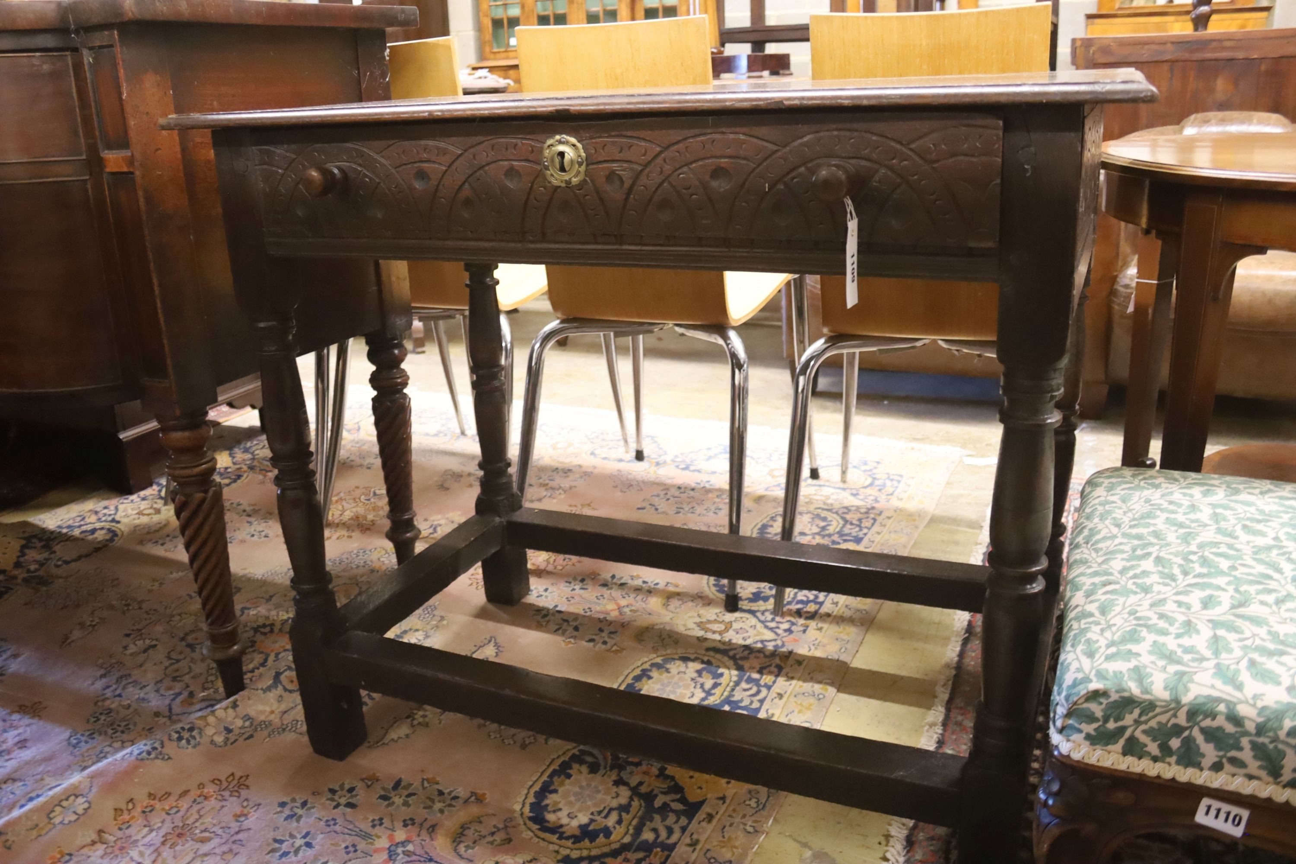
<question>Could you tell me how far apart the table top at column 718, row 101 and point column 761, row 201 really are (m)?</question>
<answer>about 0.10 m</answer>
<question>Could you tell me how far apart the dining chair at column 636, row 285 and point column 1272, row 315 really are (m)?</question>
<answer>about 1.11 m</answer>
<question>Could you tell me how far apart the table apron at column 646, row 188 and the white auction tag at column 852, row 254 really are (m)?</question>
<answer>about 0.20 m</answer>
